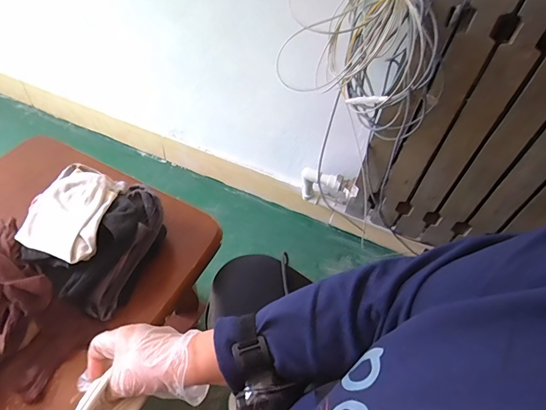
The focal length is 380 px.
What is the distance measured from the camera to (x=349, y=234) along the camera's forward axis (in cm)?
115.0

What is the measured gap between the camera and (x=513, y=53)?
1.779 feet

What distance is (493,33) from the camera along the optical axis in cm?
53.5

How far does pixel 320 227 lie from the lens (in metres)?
1.164

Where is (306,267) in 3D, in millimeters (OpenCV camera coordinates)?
(97, 183, 1114)

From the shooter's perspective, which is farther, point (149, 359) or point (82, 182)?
point (82, 182)

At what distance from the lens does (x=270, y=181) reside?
3.770 feet

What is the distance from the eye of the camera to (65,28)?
1.122m

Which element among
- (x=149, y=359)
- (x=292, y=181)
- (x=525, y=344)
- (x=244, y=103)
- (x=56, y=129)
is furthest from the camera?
(x=56, y=129)

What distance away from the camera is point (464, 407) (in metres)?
0.212

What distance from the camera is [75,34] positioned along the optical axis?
3.685ft

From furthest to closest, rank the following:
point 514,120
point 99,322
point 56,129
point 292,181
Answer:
1. point 56,129
2. point 292,181
3. point 514,120
4. point 99,322

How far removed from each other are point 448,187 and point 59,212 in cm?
69.2

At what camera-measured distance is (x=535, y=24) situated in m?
0.502

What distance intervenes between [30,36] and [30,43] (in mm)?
24

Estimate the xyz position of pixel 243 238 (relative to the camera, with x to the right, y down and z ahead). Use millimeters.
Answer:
(-92, 104, 1153)

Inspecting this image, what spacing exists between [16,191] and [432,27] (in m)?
0.733

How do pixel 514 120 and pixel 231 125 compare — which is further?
pixel 231 125

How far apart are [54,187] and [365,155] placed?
0.562m

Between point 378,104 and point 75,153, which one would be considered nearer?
point 378,104

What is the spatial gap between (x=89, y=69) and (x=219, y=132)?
0.486 meters

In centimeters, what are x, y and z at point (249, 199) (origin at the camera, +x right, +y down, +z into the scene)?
(-7.9, -1.8, 122.9)

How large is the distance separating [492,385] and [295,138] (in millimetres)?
868
